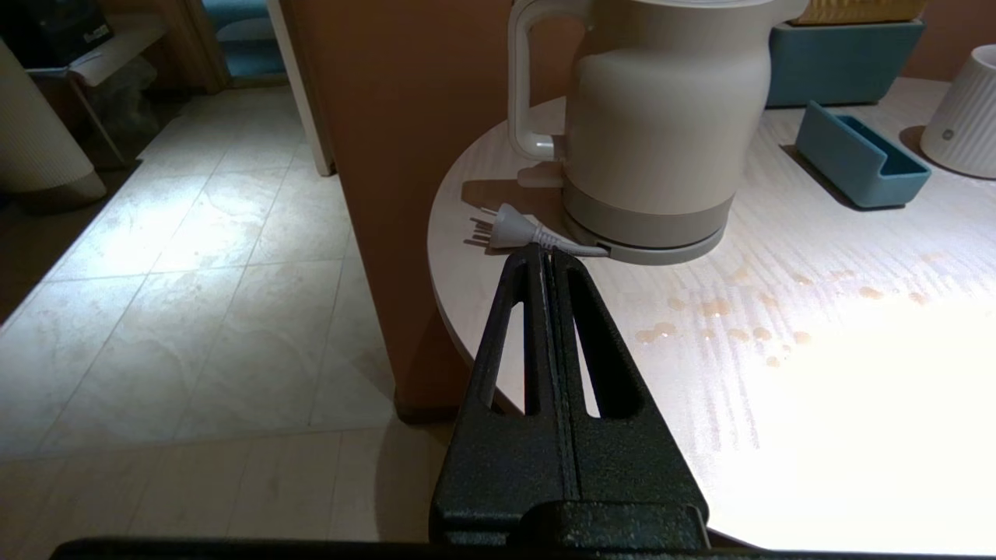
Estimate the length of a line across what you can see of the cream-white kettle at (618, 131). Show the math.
Real size ≈ 18.3 cm
Edge pixels: (509, 131), (755, 131)
Size in pixels = 755 - 509 = 246 px
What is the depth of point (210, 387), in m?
1.305
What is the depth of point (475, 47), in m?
0.662
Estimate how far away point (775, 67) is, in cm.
58.7
